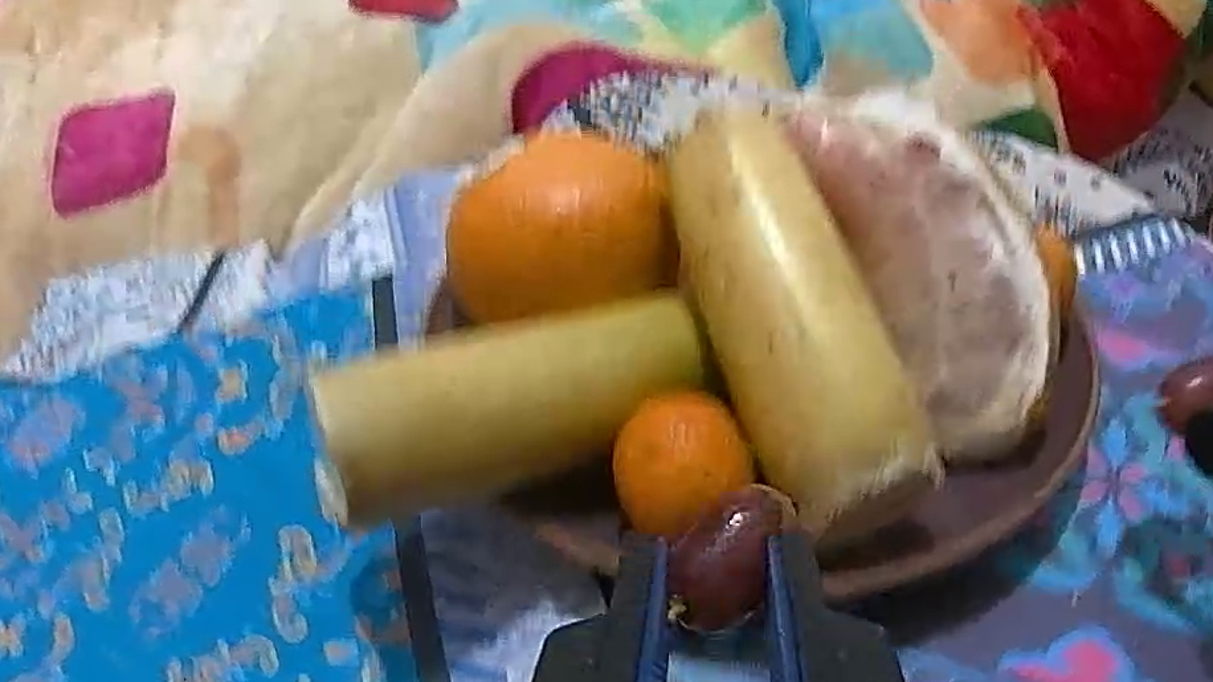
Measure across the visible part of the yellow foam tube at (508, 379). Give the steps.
Actual size: about 3.4 cm
Edge pixels: (493, 326), (538, 478)
Size in pixels = sqrt((538 - 493)^2 + (478 - 326)^2) = 159 px
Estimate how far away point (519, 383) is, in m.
0.163
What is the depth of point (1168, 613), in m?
0.178
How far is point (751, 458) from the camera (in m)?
0.168
